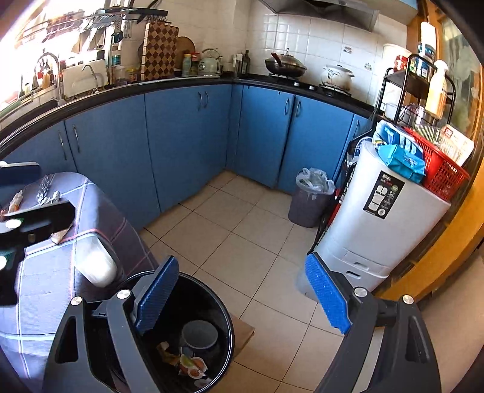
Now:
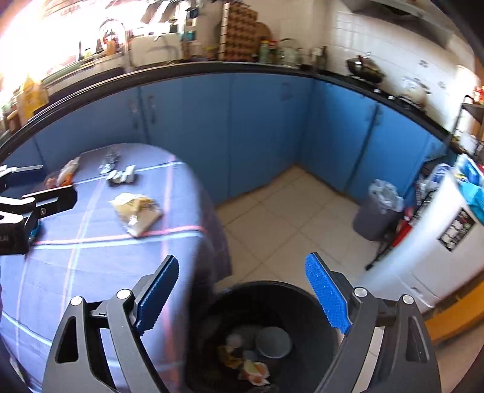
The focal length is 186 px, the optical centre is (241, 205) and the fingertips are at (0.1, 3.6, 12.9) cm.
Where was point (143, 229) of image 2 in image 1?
[61, 237]
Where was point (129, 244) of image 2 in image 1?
[51, 250]
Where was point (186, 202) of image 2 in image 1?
[89, 212]
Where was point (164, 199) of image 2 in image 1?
[76, 213]
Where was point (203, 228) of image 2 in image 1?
[98, 230]
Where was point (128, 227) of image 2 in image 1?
[53, 237]
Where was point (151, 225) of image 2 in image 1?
[66, 233]
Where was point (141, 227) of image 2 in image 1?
[60, 236]
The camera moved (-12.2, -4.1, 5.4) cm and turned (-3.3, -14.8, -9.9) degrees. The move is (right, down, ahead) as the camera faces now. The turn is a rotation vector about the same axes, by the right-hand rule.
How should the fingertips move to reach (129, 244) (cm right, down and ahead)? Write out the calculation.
Match in image 1: (51, 250)
Lens distortion: large, but it mostly cancels out here
With the camera's turn undone = (51, 250) rotated by (3.3, 14.8, 9.9) degrees = (128, 208)
Disparity in y = 208 - 244 = -36 px
Pixels from centre = 208 - 205 = 3 px
Depth = (focal length * move down - pixels from centre * move ahead) / disparity = (186 * (-4.1) - 3 * 5.4) / (-36) = (-762.6 - 16.2) / (-36) = -778.8 / (-36) = 21.6 cm
Right of the camera: about -15.3 cm
Down from the camera: about 5.3 cm
Offset = (right, down, depth) - fingertips = (-15.3, 5.3, 21.6) - (0.1, 3.6, 12.9) = (-15.4, 1.7, 8.7) cm
Between the fingers? no
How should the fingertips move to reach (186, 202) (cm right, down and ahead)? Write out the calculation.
Match in image 1: (89, 212)
Lens distortion: too large to triangulate
Estimated depth: about 27.4 cm
Right of the camera: about -8.4 cm
Down from the camera: about -0.5 cm
Offset = (right, down, depth) - fingertips = (-8.4, -0.5, 27.4) - (0.1, 3.6, 12.9) = (-8.5, -4.1, 14.5) cm
Between the fingers? no
